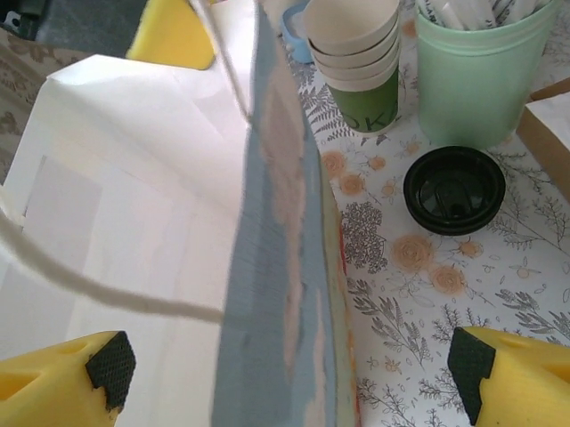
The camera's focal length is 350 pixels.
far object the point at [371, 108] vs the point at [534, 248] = The point at [371, 108].
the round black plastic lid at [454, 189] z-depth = 34.9 cm.
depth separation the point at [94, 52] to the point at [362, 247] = 23.5 cm.
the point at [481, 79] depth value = 28.9 cm.
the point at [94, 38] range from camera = 14.0 cm.
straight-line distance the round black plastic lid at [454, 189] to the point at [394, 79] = 12.7 cm.
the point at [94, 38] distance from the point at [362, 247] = 30.5 cm.
